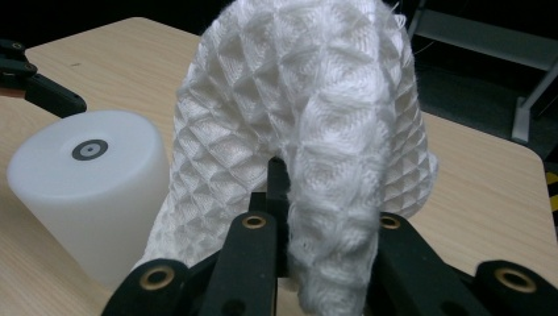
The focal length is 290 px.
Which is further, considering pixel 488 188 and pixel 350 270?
pixel 488 188

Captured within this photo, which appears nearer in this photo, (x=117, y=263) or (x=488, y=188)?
(x=117, y=263)

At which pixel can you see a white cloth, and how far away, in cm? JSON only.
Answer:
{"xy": [309, 119], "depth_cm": 6.6}

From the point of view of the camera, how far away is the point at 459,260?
0.267 meters

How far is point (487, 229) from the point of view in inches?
11.57

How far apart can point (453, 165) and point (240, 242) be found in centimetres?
37.5

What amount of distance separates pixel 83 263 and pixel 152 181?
0.085 m

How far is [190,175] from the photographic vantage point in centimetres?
11.7

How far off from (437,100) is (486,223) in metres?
1.612

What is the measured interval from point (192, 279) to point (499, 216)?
357mm

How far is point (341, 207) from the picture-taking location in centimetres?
6.1

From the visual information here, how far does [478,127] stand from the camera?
1.513 meters

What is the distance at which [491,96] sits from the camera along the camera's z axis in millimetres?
1763

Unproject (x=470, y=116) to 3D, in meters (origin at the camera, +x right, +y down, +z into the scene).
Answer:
(1.070, -0.230, 1.584)

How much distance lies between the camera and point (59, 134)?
17.7 centimetres

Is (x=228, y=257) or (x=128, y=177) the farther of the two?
(x=128, y=177)

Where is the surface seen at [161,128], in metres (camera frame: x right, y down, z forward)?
(-0.153, -0.038, 0.372)

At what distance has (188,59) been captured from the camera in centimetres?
51.1
